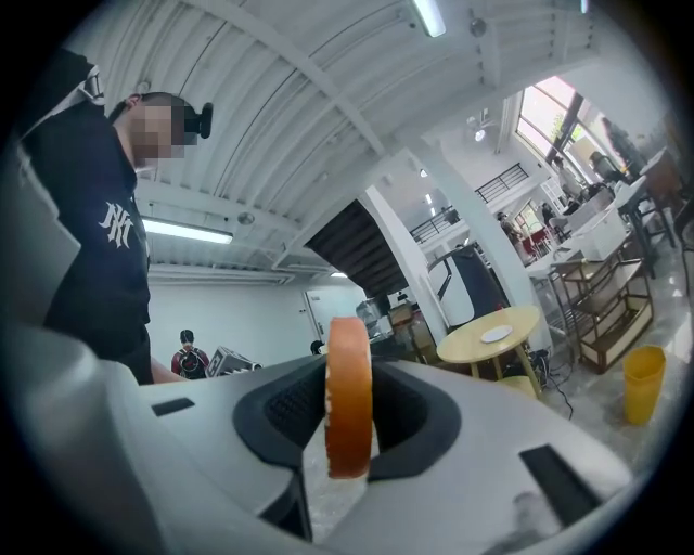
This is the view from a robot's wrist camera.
3D distance between the spot at pixel (236, 165) and the spot at pixel (235, 194):
1.3 feet
the spot at pixel (310, 292) distance to camera:
13.6 feet
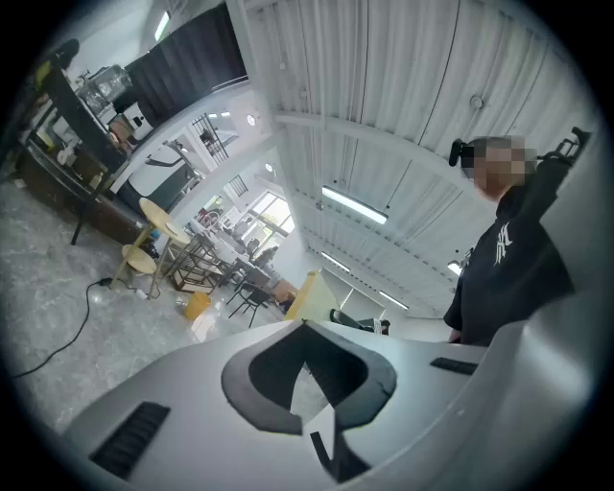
3D distance between the spot at pixel (407, 208) and the spot at pixel (250, 290):
8.7 feet
the spot at pixel (396, 163) distance to camera:
4.7 feet
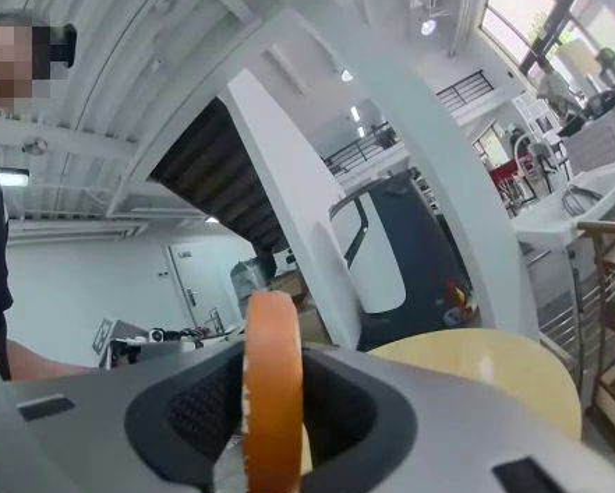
3D distance between the spot at pixel (299, 112) and the spot at pixel (250, 261):
17.8 feet
the spot at pixel (345, 183) distance to camera:
19.9 feet
